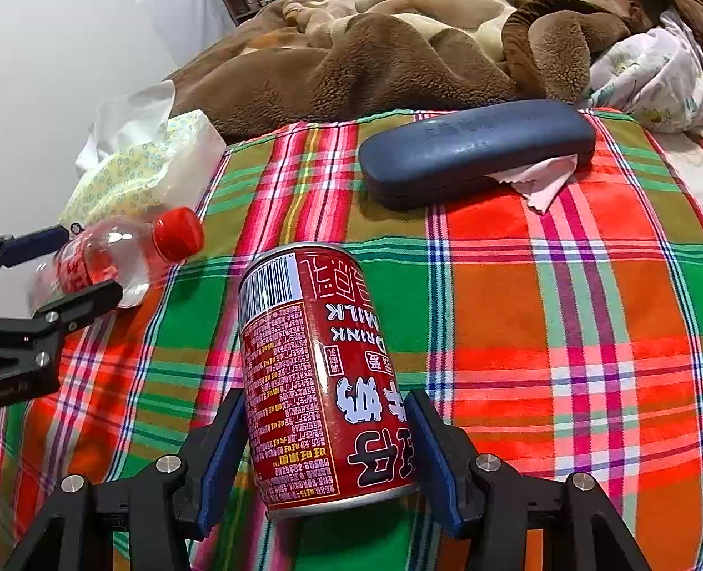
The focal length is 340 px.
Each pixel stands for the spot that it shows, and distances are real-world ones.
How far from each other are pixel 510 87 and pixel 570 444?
0.315 meters

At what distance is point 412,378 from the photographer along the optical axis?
127 mm

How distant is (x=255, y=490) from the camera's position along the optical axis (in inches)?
4.53

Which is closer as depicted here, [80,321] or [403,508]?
[403,508]

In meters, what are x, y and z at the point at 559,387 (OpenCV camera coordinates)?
(0.081, 0.037, 0.109)

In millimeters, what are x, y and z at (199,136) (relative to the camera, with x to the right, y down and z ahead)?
(-109, -113, 218)

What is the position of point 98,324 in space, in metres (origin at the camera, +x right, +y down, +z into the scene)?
(-0.178, 0.024, 0.192)

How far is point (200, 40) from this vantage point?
130.5 centimetres

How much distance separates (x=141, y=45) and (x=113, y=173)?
1405 millimetres

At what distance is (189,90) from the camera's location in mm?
342

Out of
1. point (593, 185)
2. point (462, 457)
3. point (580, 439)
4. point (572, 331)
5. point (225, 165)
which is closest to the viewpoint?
point (462, 457)

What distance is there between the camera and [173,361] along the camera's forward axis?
0.517 ft

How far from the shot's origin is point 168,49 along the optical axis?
1120 mm

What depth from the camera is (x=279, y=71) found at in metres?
0.315

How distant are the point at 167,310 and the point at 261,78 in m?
0.276

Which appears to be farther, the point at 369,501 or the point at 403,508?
the point at 403,508

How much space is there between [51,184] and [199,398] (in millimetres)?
1103

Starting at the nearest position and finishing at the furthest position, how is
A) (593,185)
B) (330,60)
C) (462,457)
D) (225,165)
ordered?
1. (462,457)
2. (593,185)
3. (225,165)
4. (330,60)

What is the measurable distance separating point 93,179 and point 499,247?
0.918ft

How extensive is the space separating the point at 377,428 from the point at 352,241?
10.1cm

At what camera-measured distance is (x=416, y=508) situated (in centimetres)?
10.0

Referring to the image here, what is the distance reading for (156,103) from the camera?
0.199m

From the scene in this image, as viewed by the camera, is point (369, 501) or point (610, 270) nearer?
point (369, 501)
